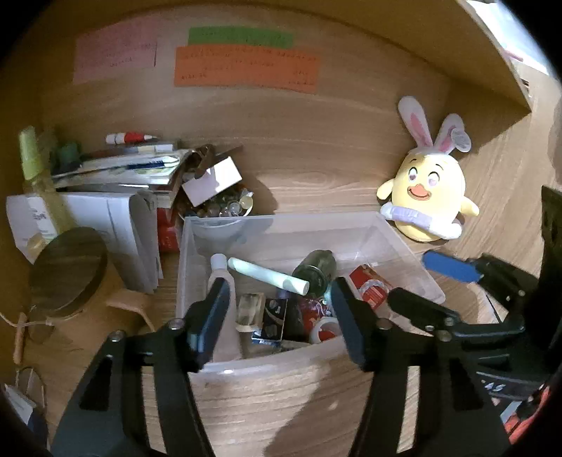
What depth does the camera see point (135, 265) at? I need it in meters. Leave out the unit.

0.182

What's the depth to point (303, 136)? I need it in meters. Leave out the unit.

0.325

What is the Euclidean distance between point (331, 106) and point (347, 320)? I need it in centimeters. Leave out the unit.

32.3

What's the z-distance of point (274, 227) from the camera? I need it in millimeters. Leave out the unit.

256

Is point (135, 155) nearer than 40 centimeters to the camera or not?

yes

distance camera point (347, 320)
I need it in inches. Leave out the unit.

3.4

